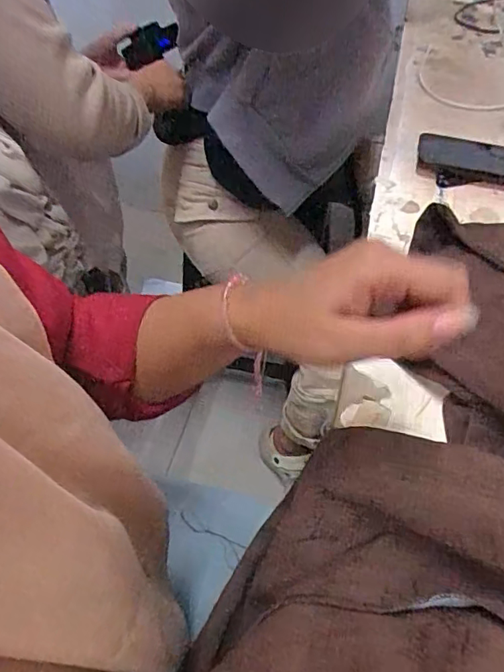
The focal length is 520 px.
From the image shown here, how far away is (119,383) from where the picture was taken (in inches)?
14.12

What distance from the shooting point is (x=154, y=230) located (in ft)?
3.721

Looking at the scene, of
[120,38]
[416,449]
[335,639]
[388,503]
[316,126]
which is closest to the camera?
[335,639]

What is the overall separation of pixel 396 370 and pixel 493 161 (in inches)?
13.96

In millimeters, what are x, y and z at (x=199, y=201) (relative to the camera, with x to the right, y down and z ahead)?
(-89, -227, 870)

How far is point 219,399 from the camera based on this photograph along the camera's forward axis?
130.2cm

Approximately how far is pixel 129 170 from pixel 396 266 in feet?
2.873

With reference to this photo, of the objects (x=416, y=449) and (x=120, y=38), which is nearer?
(x=416, y=449)

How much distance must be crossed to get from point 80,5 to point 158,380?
31.51 inches

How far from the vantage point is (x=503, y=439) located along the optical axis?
0.370 meters

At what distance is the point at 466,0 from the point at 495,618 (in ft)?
3.700

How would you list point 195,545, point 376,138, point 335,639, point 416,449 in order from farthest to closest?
point 376,138
point 195,545
point 416,449
point 335,639

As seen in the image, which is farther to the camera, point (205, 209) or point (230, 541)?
point (205, 209)

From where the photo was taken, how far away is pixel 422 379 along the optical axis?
1.320 feet

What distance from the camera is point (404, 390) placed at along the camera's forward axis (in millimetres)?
409

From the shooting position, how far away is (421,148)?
598 millimetres

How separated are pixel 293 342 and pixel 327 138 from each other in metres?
0.511

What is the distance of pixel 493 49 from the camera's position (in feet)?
2.740

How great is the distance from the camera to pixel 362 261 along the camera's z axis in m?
0.259

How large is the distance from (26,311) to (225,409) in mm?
1069

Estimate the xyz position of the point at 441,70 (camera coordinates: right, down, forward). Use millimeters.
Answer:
(297, -415, 806)

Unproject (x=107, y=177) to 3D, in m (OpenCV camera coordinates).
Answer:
(-0.197, -0.216, 0.705)

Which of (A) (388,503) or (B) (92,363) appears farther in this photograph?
(B) (92,363)
